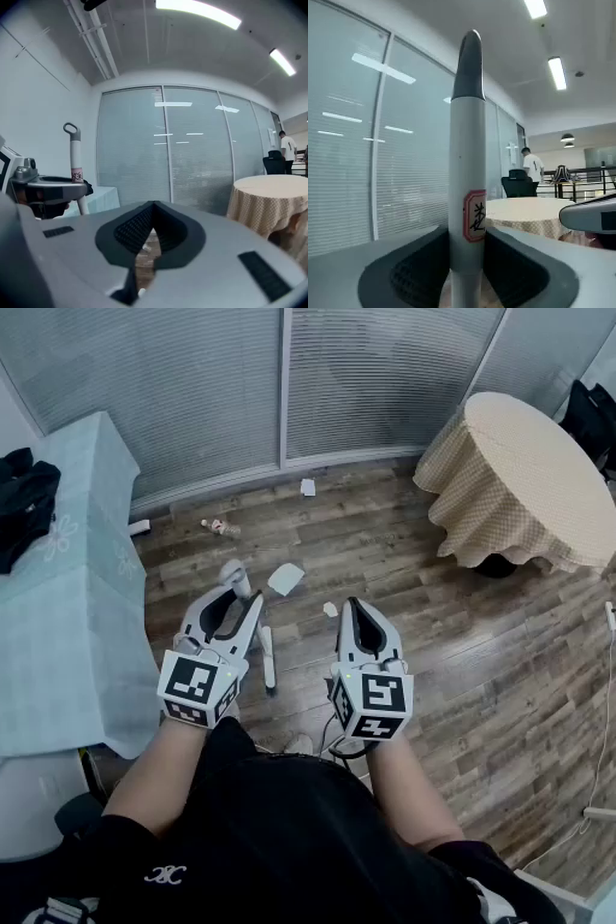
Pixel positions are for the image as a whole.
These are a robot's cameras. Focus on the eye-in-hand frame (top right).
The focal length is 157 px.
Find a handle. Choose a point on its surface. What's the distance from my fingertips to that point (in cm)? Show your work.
Where the fingertips would meet: pixel (474, 222), depth ≈ 11.0 cm
Handle: pixel (466, 188), depth ≈ 8.9 cm
Forward = object depth - fingertip depth = 8.9 - 11.0 = -2.1 cm
Right of the fingertips ≈ -0.6 cm
Down from the fingertips ≈ -3.1 cm
Distance = √(forward² + right² + down²) = √((-2.1)² + (-0.6)² + (-3.1)²) = 3.8 cm
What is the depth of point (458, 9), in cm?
191.3
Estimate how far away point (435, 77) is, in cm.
164.6
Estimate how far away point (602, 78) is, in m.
3.11
